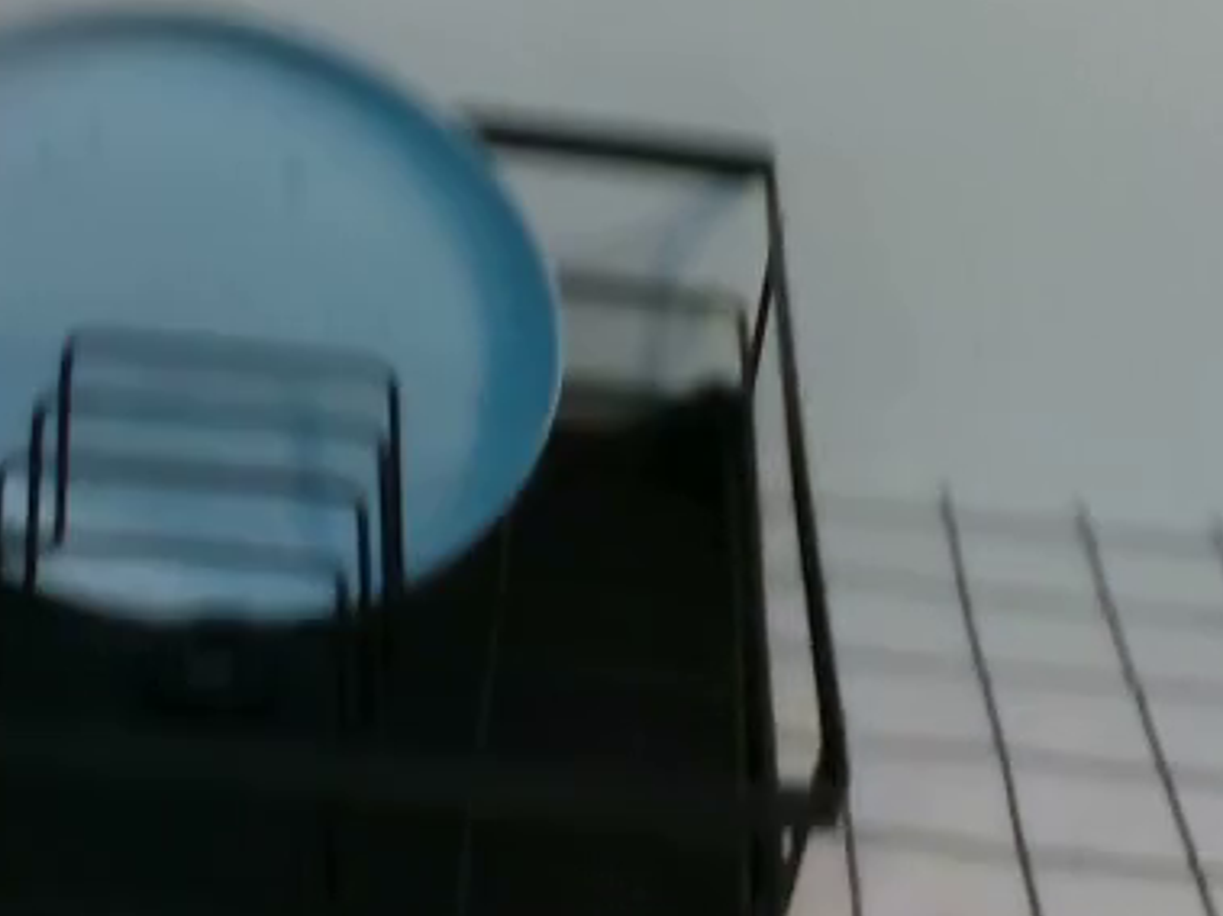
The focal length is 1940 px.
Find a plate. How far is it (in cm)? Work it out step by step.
Position in the image: (195, 191)
Edges: (179, 14), (179, 617)
Size in pixels = 617 - 14 = 603 px
True size ≈ 16.1 cm
Depth = focal length * true size / size in pixels = 1940 * 16.1 / 603 = 51.8 cm
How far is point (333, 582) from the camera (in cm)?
53.6
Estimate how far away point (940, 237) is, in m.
0.632
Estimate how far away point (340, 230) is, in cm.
54.4
